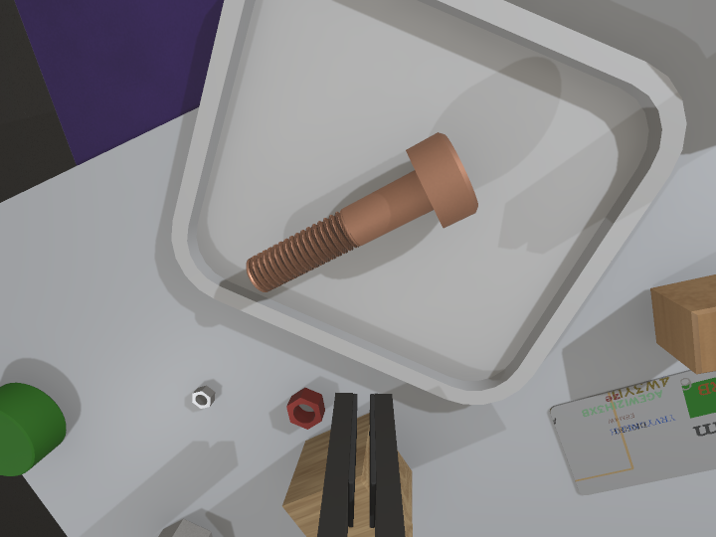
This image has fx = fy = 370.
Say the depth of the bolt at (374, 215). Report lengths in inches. around 5.1 inches
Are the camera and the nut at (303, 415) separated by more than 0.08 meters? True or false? true
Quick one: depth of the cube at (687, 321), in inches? around 5.1 inches
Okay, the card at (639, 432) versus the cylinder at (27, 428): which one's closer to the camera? the card
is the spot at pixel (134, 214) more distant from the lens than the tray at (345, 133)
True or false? true
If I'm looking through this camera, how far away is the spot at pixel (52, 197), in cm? around 17.2 centimeters
